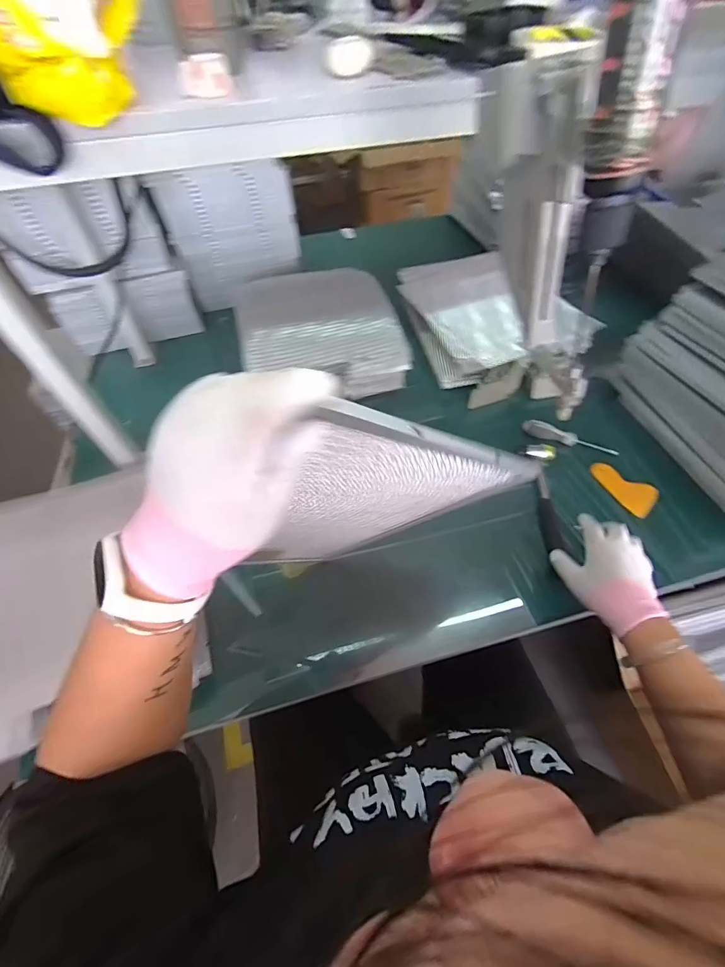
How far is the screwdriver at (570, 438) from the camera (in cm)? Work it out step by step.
Opposite edges: (525, 421), (614, 456)
Physical size across the line of sight: about 17.2 cm
Size in pixels = sqrt((614 - 525)^2 + (456 - 421)^2) = 96 px
Focal length: about 400 px
Distance from the camera = focal length * physical size / size in pixels = 400 * 17.2 / 96 = 71.7 cm
